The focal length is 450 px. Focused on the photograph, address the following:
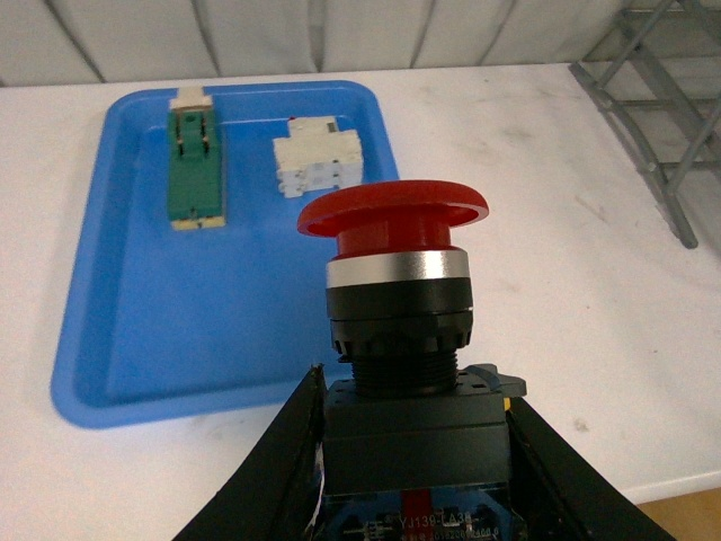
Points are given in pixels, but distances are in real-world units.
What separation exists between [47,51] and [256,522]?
21.22 inches

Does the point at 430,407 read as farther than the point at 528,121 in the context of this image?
No

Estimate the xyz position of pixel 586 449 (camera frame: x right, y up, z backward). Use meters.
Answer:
(0.166, -0.126, -0.327)

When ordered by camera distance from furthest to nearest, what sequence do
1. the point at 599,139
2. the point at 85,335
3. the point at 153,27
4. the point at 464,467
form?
the point at 599,139
the point at 153,27
the point at 85,335
the point at 464,467

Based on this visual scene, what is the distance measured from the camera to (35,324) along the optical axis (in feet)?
1.12

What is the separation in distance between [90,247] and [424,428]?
1.155 ft

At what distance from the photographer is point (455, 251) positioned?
8.4cm

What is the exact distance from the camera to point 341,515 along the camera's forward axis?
0.08 metres

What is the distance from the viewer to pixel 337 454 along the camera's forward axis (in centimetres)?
7.6

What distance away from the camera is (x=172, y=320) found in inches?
13.87

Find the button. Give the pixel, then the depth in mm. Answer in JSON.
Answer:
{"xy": [400, 303], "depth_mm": 79}

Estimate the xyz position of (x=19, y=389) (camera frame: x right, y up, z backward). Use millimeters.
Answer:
(-241, -79, -316)

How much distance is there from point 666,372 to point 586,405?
0.267ft

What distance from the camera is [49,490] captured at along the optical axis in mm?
285

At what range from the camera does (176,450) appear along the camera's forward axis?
30.3 centimetres

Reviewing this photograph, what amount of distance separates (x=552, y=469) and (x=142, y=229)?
39.9cm

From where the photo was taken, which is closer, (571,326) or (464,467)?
(464,467)

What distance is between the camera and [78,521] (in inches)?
10.95
